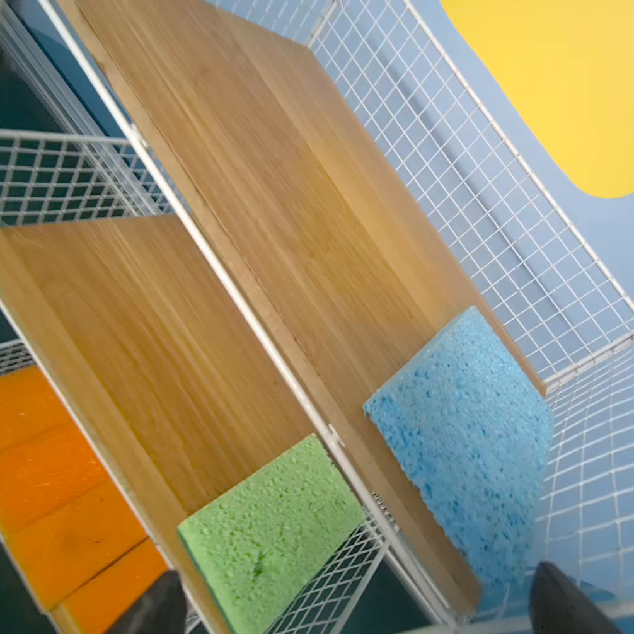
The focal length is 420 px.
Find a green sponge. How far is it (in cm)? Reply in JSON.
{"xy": [268, 534], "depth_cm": 25.8}
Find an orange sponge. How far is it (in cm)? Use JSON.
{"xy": [62, 549], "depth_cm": 38.4}
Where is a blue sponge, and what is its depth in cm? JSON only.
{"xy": [461, 416], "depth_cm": 17.0}
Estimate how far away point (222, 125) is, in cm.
18.5
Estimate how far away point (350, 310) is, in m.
0.180
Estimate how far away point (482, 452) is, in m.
0.166
